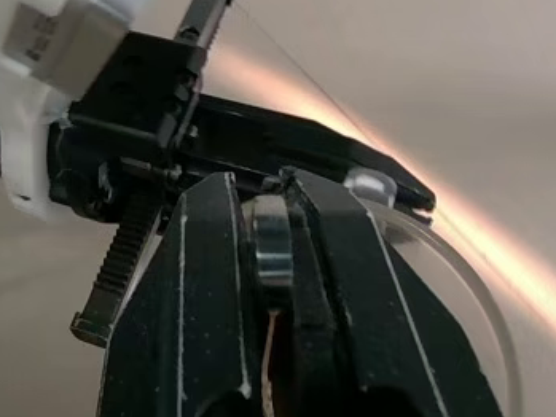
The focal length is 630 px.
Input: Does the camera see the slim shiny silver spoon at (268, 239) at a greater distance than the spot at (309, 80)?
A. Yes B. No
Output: B
